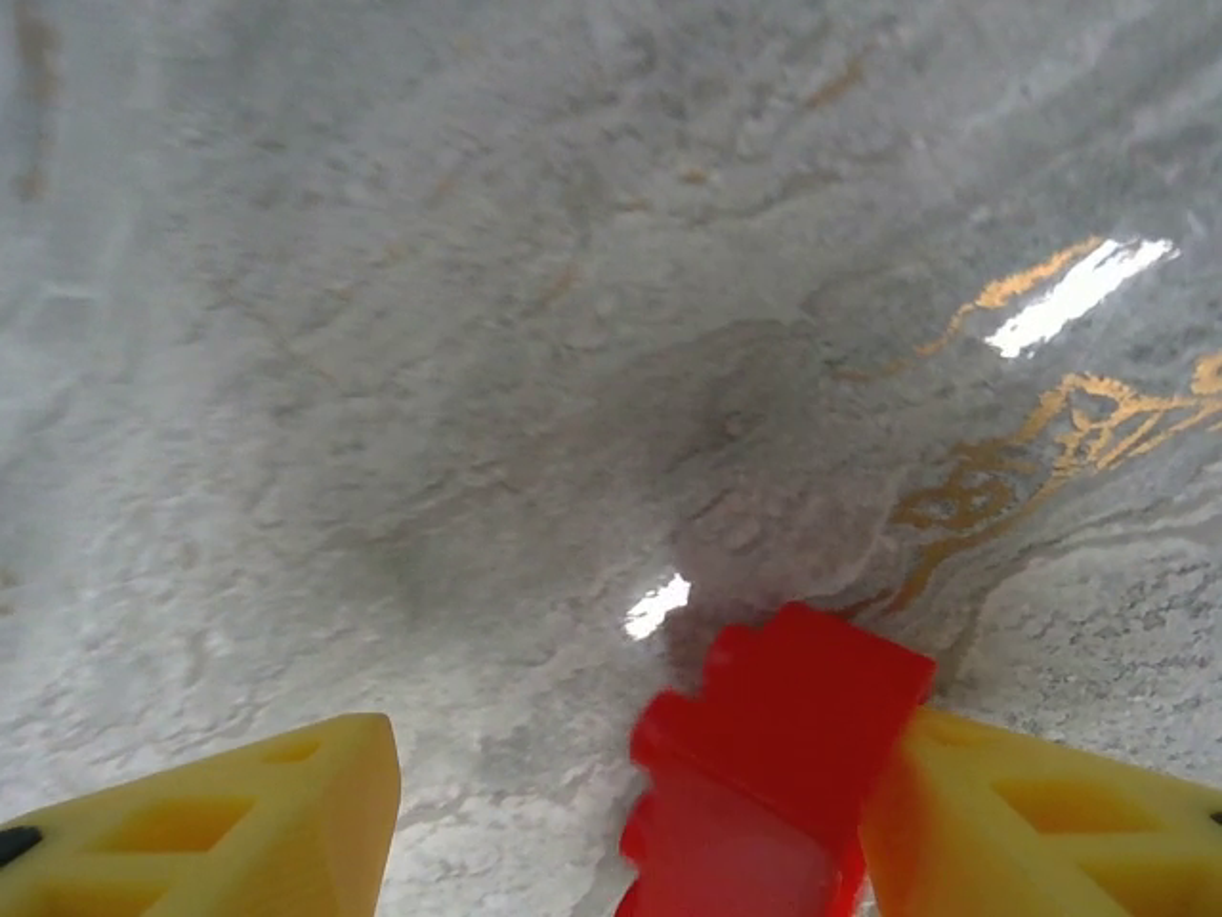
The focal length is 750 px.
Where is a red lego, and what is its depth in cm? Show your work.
Pixel: (783, 765)
Edge pixels: (632, 733), (861, 812)
Size in the image = √((861 − 632)² + (812 − 733)²) = 242 px
Physical size ≈ 2.8 cm
Depth = focal length × physical size / size in the image = 750 × 2.8 / 242 = 8.7 cm
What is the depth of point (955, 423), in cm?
8.3
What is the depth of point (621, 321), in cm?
8.6
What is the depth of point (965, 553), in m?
0.089
